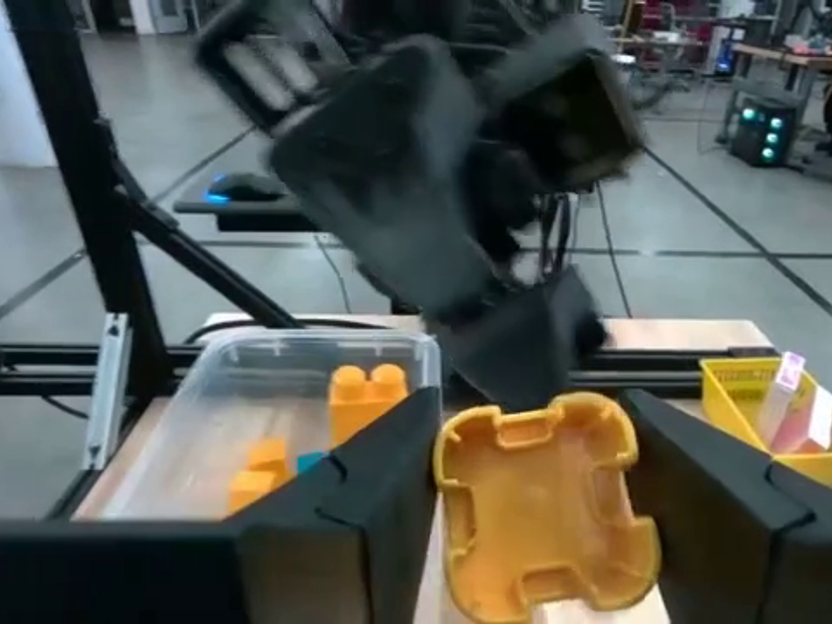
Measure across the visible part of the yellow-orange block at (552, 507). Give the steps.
Real size: about 3.0 cm
Edge pixels: (444, 526), (628, 495)
Size in pixels = sqrt((628 - 444)^2 + (526 - 495)^2) = 187 px
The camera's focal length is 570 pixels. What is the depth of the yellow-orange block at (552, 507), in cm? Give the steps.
Distance from the camera = focal length * real size / size in pixels = 570 * 3.0 / 187 = 9.1 cm
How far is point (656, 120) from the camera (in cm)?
594.5
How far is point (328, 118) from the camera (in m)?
0.15
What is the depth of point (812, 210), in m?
3.89
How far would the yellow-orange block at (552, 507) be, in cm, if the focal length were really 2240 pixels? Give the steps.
Distance from the camera = focal length * real size / size in pixels = 2240 * 3.0 / 187 = 35.9 cm
